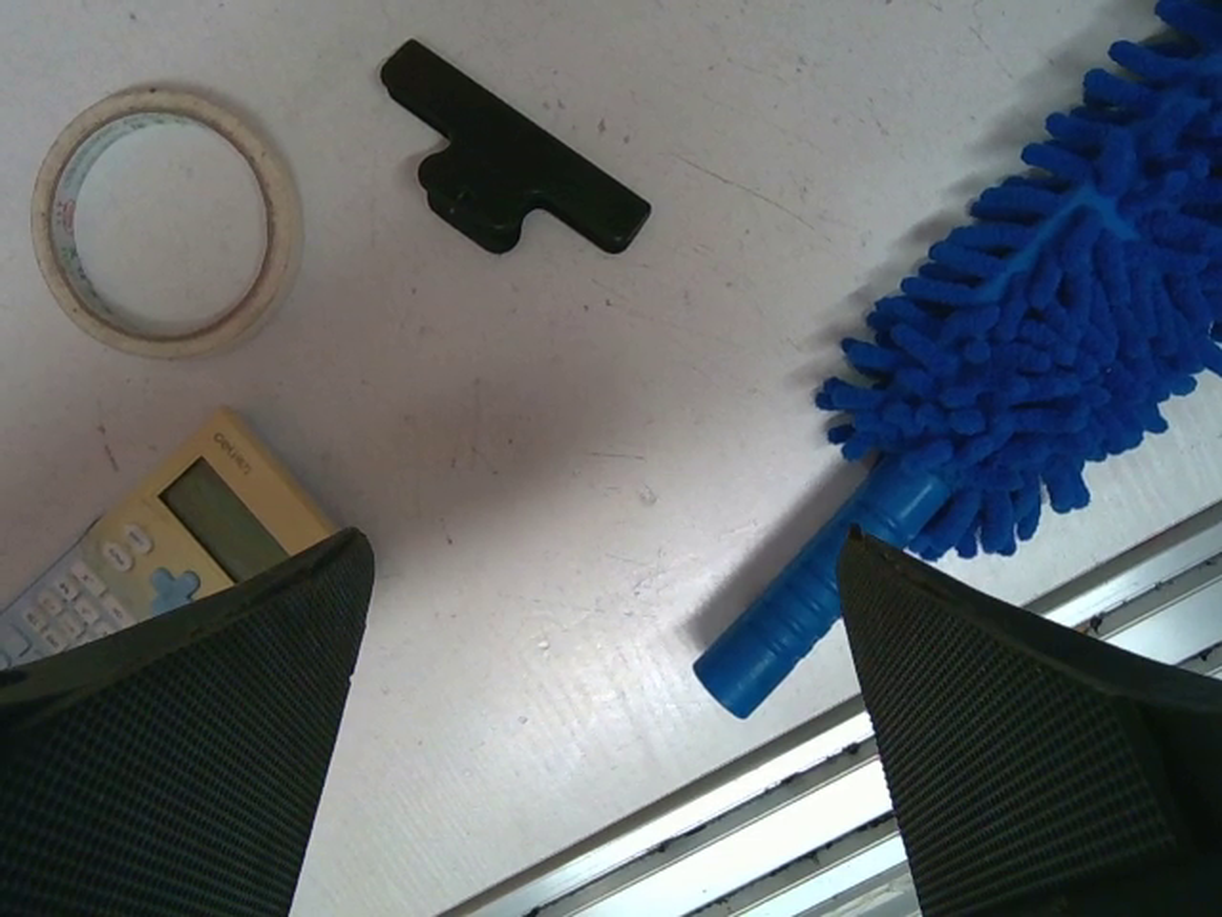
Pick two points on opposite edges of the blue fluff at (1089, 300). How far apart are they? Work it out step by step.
True span ≈ 9.1 cm
Edges: (980, 199), (1189, 392)
Span in the image = √((1189 − 980)² + (392 − 199)²) = 284 px
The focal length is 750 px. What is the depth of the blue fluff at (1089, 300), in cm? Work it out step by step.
Depth = focal length × true span / span in the image = 750 × 9.1 / 284 = 24.0 cm
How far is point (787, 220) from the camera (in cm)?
25.6
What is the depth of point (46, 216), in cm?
26.4
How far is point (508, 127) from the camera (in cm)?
25.1
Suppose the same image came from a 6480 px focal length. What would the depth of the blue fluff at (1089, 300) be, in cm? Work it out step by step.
Depth = focal length × true span / span in the image = 6480 × 9.1 / 284 = 207.6 cm
